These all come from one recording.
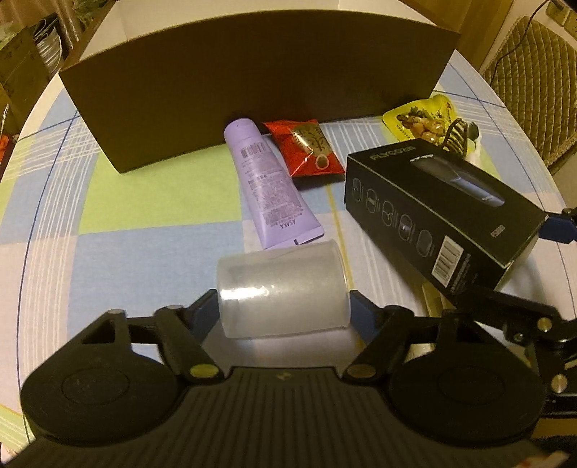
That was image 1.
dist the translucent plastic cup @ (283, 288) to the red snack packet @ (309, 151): 11.2 cm.
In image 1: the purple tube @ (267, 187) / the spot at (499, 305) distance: 16.0 cm.
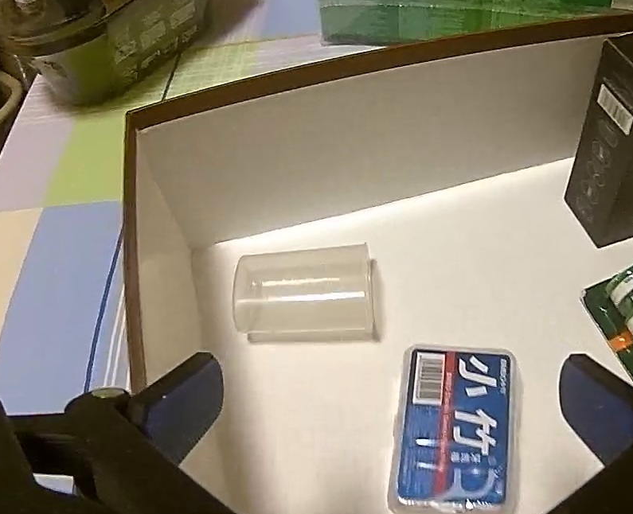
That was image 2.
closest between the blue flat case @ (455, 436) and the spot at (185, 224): The blue flat case @ (455, 436).
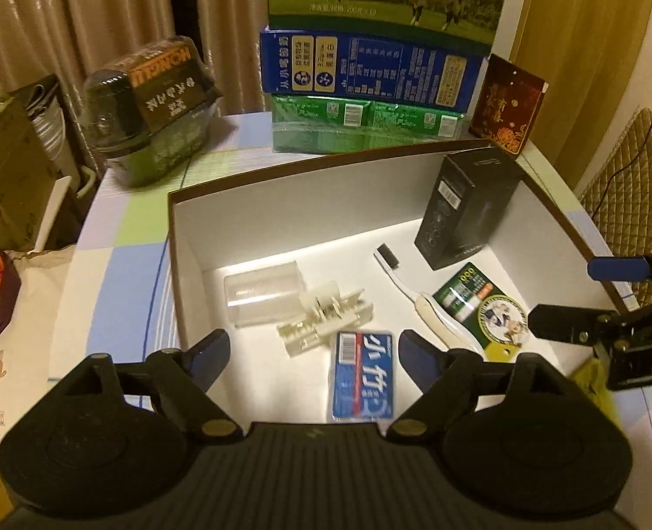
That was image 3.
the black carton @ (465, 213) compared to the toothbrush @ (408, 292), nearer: The black carton.
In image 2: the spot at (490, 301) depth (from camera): 32.6 cm.
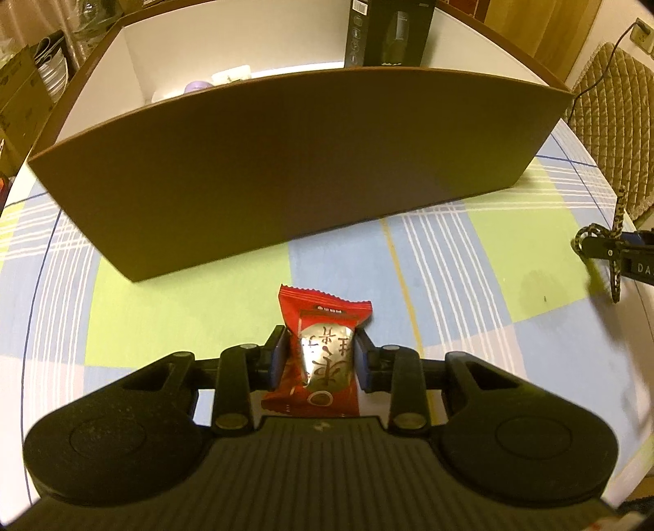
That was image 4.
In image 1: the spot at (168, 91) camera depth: 16.0 cm.
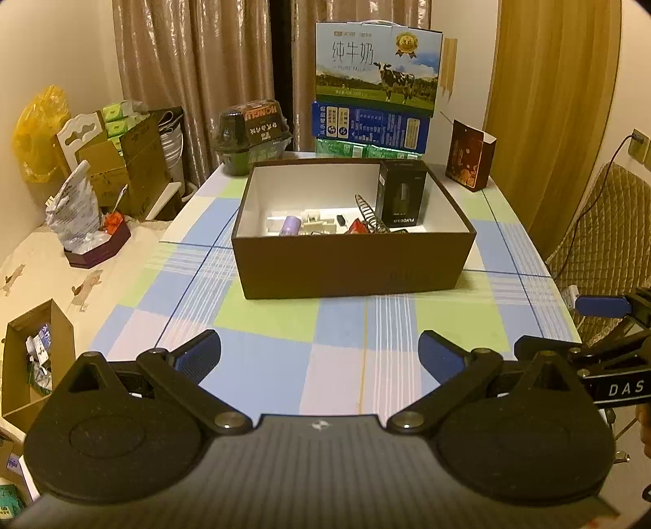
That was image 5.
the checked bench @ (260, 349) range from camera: 38.6 cm.
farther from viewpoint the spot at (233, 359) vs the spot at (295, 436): The spot at (233, 359).
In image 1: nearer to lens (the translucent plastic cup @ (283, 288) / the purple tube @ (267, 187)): The translucent plastic cup.
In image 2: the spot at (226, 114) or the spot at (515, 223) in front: The spot at (226, 114).
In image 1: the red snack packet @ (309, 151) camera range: 19.9 cm.
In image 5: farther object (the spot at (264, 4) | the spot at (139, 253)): The spot at (264, 4).
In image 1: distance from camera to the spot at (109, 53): 11.2 cm.
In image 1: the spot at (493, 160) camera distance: 25.0 cm.
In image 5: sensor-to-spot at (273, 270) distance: 41.7 cm.
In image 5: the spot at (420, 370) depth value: 36.1 cm.
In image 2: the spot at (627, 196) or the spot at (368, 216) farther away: The spot at (368, 216).
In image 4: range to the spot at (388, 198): 19.9 cm.
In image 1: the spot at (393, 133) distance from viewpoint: 24.8 cm.
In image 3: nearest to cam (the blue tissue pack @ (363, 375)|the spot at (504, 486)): The spot at (504, 486).
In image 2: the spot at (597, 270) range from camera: 32.7 cm.
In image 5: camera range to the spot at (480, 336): 39.6 cm.
